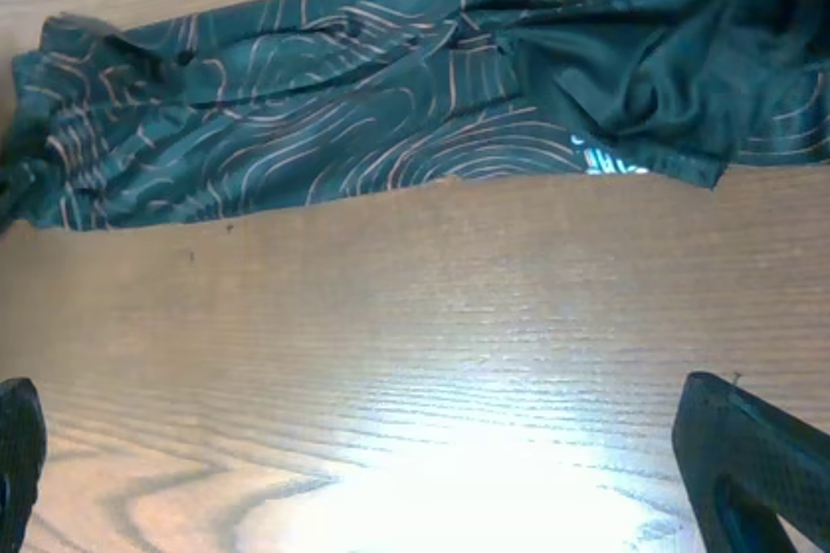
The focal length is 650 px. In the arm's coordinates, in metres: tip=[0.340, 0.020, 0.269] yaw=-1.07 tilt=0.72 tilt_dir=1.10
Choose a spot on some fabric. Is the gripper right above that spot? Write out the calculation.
Fabric: pixel (763, 40)
Spot straight below the gripper: (585, 330)
Offset right in the image ≈ 0.086 m
Offset up in the image ≈ 0.131 m
Image right, in the arm's axes = (cos(yaw), sin(yaw)) = (cos(-1.07), sin(-1.07)) = (0.480, -0.877)
Image up, in the arm's axes = (-sin(yaw), cos(yaw)) = (0.877, 0.480)
Move = offset right · image right + offset up · image up = 0.086 · (0.480, -0.877) + 0.131 · (0.877, 0.480) = (0.156, -0.013) m
New position = tip + move = (0.340, 0.020) + (0.156, -0.013) = (0.496, 0.007) m
Distance to move = √(0.156² + (-0.013)²) = 0.157 m
Lined up (within 0.02 m)? 0.157 ≥ 0.02, so no
